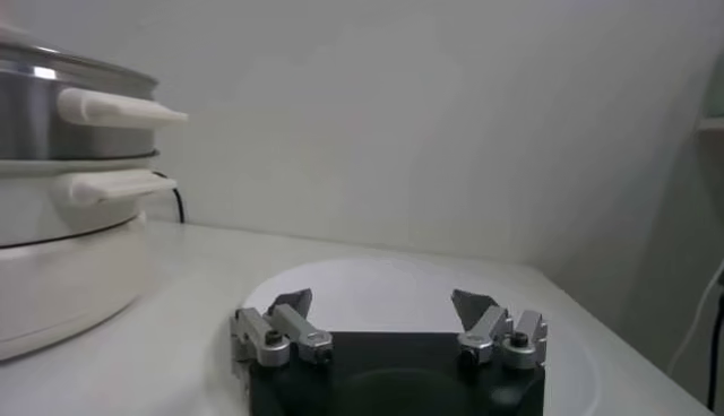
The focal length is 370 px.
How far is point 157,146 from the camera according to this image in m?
0.64

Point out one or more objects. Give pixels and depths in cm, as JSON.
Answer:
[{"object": "white plate", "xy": [385, 277], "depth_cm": 46.8}]

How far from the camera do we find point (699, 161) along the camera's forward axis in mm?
626

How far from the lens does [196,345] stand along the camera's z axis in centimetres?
31.2

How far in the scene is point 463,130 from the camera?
0.62 meters

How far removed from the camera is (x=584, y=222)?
65.1 centimetres

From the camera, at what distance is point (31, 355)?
27.8 cm

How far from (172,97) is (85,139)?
1.305 feet

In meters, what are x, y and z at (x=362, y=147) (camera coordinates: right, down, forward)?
(-0.006, -0.105, 0.631)

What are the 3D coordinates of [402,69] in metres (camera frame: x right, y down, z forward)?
(0.059, -0.228, 0.604)

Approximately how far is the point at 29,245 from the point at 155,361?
12.1cm

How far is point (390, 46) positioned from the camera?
23.49 inches

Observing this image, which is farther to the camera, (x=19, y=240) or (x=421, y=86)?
(x=421, y=86)

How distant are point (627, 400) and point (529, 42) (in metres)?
0.52

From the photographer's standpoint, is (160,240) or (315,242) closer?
(160,240)

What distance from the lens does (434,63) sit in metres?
0.60

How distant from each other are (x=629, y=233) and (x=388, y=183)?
1.442 ft
